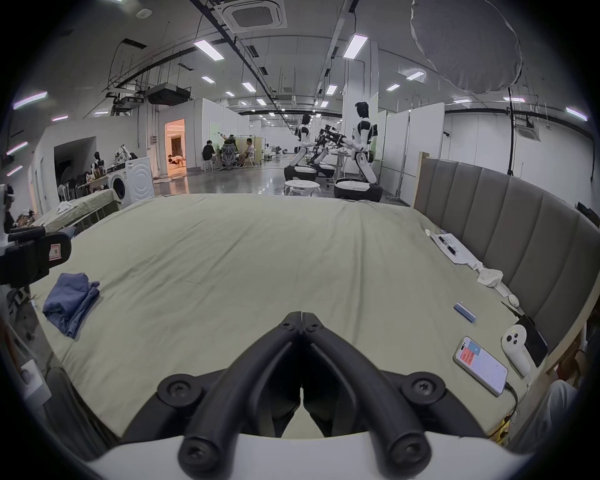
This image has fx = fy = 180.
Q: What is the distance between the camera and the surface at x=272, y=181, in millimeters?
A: 4312
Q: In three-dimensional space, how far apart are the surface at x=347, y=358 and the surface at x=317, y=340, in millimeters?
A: 19
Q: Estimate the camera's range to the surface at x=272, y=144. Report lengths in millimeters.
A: 6404
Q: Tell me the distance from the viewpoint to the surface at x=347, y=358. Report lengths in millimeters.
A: 63
